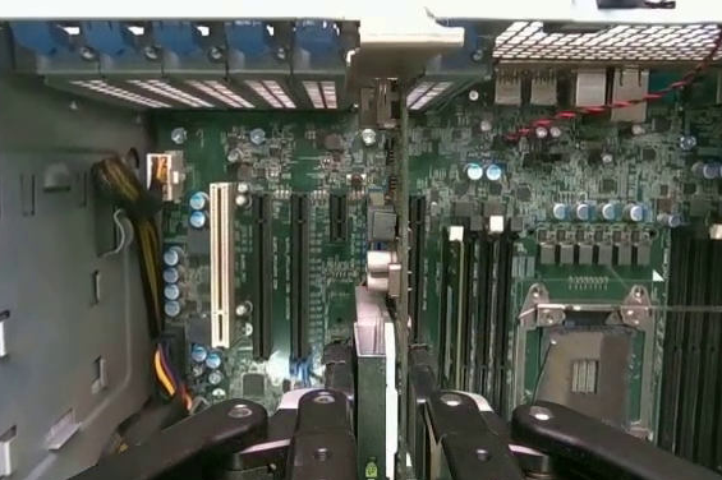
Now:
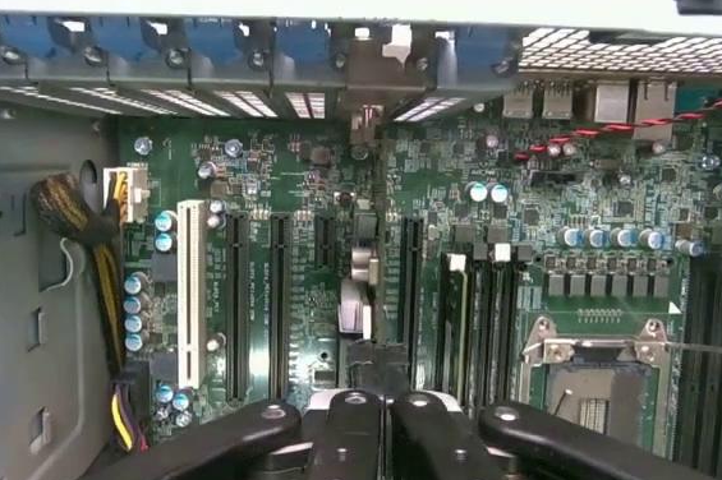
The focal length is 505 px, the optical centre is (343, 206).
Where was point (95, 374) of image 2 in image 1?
[139, 335]
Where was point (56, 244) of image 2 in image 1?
[110, 216]
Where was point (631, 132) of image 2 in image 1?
[608, 114]
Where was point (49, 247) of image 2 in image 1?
[103, 219]
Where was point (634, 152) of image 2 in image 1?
[616, 134]
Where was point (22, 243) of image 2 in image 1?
[83, 214]
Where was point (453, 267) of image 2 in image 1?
[452, 238]
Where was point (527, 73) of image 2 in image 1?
[513, 64]
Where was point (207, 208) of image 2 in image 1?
[235, 189]
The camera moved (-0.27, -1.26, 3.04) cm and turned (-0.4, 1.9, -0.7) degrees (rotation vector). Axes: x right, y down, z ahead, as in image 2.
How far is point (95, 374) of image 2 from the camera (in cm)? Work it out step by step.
Match in image 1: (139, 335)
Lens distortion: small
With the camera's turn undone = (139, 335) rotated by (0.4, -1.9, 0.7) degrees = (118, 330)
Disparity in y = 330 − 374 = -44 px
Pixels from centre = 330 − 206 = 124 px
Depth = (focal length × move down − pixels from centre × move ahead) ÷ disparity = (505 × (-1.26) − 124 × 3.04) ÷ (-44) = (-636.3 − 376.96) ÷ (-44) = -1013.26 ÷ (-44) = 23.0 cm
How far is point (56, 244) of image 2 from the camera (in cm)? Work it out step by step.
Match in image 1: (110, 216)
Lens distortion: small
With the camera's turn undone = (110, 216) rotated by (0.4, -1.9, 0.7) degrees = (89, 210)
Disparity in y = 210 − 244 = -34 px
Pixels from centre = 210 − 206 = 4 px
Depth = (focal length × move down − pixels from centre × move ahead) ÷ disparity = (505 × (-1.26) − 4 × 3.04) ÷ (-34) = (-636.3 − 12.16) ÷ (-34) = -648.46 ÷ (-34) = 19.1 cm
